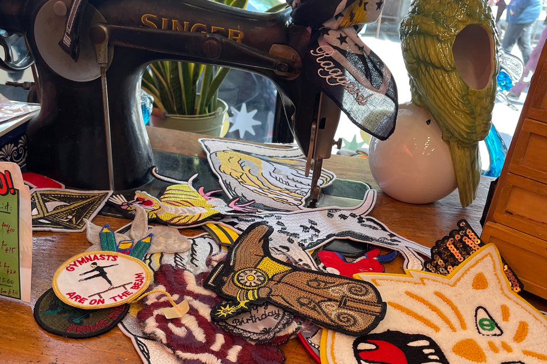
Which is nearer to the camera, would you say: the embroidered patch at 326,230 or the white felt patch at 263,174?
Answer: The embroidered patch
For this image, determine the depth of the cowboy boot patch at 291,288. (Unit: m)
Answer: Approx. 0.606 metres
